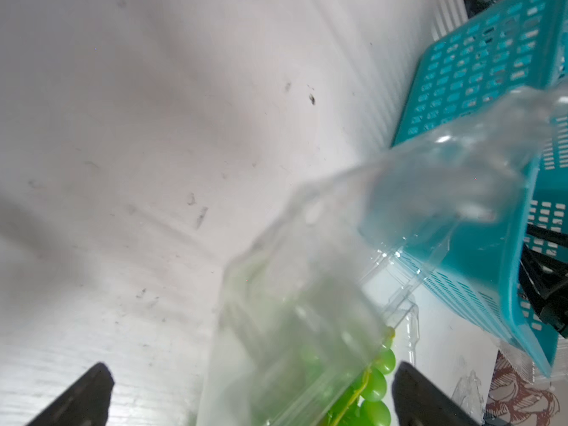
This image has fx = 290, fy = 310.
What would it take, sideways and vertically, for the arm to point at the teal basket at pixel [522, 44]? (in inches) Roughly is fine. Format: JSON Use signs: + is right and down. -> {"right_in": 7, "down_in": -4}
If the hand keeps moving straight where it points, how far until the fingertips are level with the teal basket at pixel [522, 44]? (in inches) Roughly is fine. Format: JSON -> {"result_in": 6}
